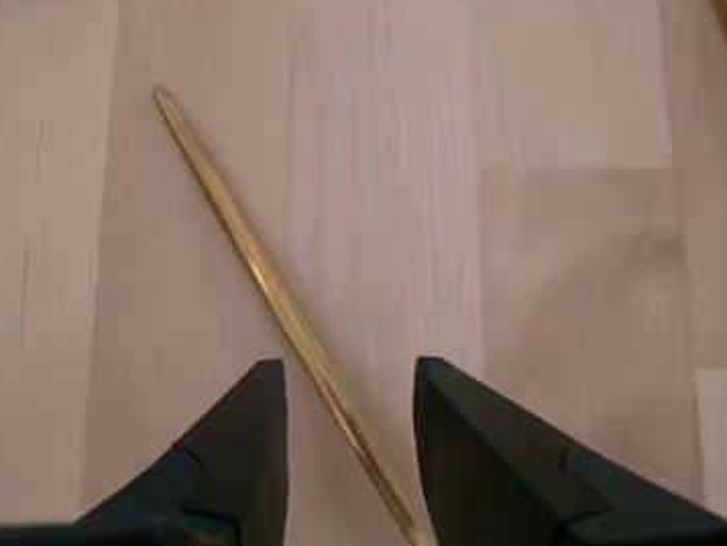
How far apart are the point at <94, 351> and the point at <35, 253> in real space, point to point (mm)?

29 mm

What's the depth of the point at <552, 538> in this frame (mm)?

63 mm

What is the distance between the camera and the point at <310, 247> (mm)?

161 mm

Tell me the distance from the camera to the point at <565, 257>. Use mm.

165 mm

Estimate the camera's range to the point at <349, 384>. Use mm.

155 mm

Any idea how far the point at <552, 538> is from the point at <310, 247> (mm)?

107 mm

